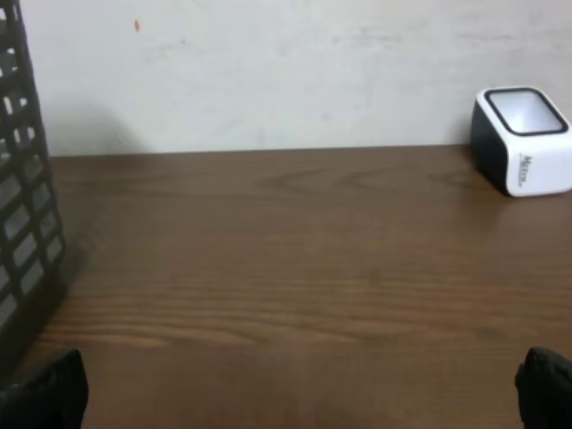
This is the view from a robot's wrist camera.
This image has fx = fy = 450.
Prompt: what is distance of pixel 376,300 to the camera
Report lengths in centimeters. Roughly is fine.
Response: About 35 centimeters.

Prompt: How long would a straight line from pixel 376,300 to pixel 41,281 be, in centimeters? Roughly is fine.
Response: About 25 centimeters.

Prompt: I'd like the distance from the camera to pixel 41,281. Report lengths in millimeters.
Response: About 328 millimeters.

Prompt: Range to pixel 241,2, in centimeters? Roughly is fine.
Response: About 52 centimeters.

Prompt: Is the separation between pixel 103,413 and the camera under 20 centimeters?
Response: No.

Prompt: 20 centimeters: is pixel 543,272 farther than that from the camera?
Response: Yes.

